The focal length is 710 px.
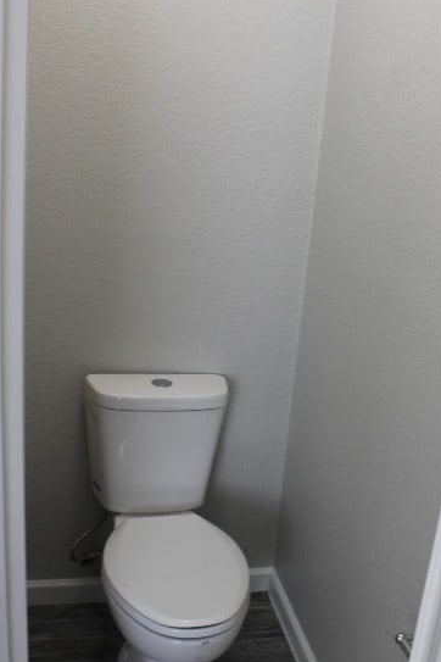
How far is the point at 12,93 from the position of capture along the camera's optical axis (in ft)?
2.68

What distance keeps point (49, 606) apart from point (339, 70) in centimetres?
177

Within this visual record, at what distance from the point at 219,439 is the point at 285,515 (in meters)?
0.33

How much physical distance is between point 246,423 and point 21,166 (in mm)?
1424

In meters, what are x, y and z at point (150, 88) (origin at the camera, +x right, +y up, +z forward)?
(-0.18, 0.62, 1.84)

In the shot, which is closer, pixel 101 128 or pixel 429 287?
pixel 429 287

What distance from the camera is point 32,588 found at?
84.8 inches

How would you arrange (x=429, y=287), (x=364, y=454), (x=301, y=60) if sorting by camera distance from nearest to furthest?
(x=429, y=287) → (x=364, y=454) → (x=301, y=60)

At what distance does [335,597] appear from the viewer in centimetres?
177

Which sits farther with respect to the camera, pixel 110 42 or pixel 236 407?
pixel 236 407

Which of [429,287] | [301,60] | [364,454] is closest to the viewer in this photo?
[429,287]

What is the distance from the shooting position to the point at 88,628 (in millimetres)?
2091

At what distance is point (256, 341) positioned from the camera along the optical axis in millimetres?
2087

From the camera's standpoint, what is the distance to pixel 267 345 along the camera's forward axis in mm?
2097

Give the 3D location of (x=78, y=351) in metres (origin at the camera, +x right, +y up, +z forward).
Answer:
(-0.39, -0.06, 1.98)

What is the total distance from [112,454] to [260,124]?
0.98 metres

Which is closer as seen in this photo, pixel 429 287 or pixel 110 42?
pixel 429 287

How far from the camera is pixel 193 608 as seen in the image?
61.6 inches

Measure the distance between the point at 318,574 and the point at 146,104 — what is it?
4.37ft

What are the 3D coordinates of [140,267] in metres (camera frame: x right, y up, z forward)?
(-0.22, 0.17, 1.96)

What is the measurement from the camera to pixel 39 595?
217 centimetres

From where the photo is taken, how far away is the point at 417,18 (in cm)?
141

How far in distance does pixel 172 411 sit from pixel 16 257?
3.57 ft
